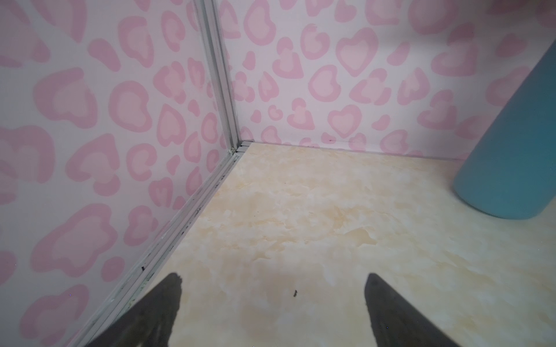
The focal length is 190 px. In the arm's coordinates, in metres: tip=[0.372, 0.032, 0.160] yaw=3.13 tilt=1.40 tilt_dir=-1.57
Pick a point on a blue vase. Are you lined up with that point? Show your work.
Blue vase: at (495, 190)
Going straight down, the gripper lands: below the picture
Error right in the picture ≈ 0.308 m
Error up in the picture ≈ 0.156 m
Picture right, in the arm's axes = (cos(yaw), sin(yaw)) = (cos(3.13), sin(3.13)) = (-1.000, 0.012)
Picture up, in the arm's axes = (-sin(yaw), cos(yaw)) = (-0.012, -1.000)
Move = error right * picture right + error up * picture up = 0.308 * (-1.000, 0.012) + 0.156 * (-0.012, -1.000) = (-0.310, -0.152) m
Goal = tip + move = (0.372, 0.032) + (-0.310, -0.152) = (0.062, -0.120) m
Distance to move = sqrt((-0.310)^2 + (-0.152)^2) = 0.345 m
Lined up (within 0.02 m)? 0.345 >= 0.02, so no
